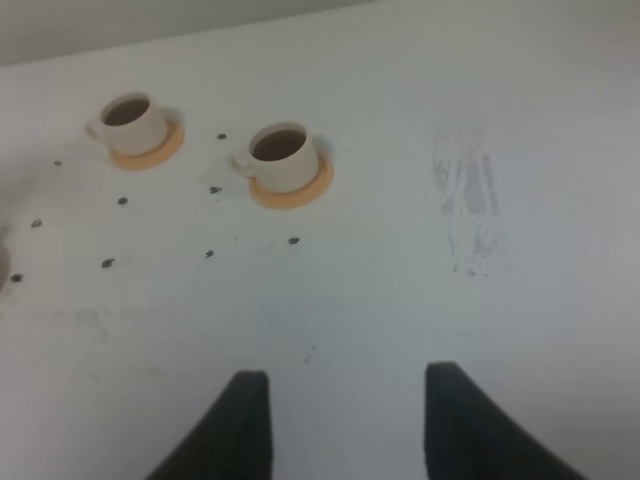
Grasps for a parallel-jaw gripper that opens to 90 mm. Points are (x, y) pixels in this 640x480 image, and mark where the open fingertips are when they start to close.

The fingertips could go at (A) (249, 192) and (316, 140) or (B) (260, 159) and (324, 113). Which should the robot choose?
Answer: A

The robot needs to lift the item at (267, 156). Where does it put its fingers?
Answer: [[249, 199], [318, 136]]

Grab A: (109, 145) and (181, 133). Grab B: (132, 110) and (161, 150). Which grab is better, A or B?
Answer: B

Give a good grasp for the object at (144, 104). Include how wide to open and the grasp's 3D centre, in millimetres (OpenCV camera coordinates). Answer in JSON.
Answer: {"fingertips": [[105, 161], [167, 109]], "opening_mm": 83, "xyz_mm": [-174, -105, 584]}

